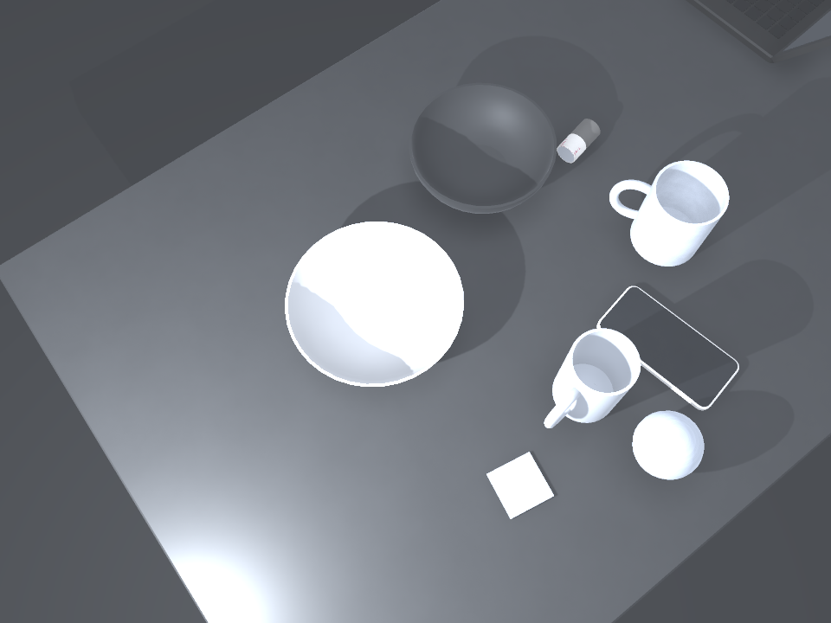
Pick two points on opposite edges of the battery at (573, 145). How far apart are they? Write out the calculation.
Real size: about 5.6 cm
Edge pixels: (561, 158), (595, 123)
Size in the image = sqrt((595 - 561)^2 + (158 - 123)^2) = 49 px
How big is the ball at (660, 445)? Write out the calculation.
Real size: about 6.4 cm
Edge pixels: (633, 445), (703, 445)
Size in the image = 703 - 633 = 70 px
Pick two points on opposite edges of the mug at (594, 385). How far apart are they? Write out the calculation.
Real size: about 6.3 cm
Edge pixels: (560, 368), (620, 399)
Size in the image = sqrt((620 - 560)^2 + (399 - 368)^2) = 68 px
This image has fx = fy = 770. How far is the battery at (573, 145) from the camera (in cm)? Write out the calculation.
Distance = focal length * real size / size in the image = 770 * 5.6 / 49 = 88.0 cm
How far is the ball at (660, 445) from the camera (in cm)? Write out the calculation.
Distance = focal length * real size / size in the image = 770 * 6.4 / 70 = 70.4 cm
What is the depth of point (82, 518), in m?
1.52
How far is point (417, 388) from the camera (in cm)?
81.7
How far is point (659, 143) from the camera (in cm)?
92.5
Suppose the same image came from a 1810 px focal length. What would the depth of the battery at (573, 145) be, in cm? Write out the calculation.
Distance = focal length * real size / size in the image = 1810 * 5.6 / 49 = 206.9 cm
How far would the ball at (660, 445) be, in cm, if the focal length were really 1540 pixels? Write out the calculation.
Distance = focal length * real size / size in the image = 1540 * 6.4 / 70 = 140.8 cm
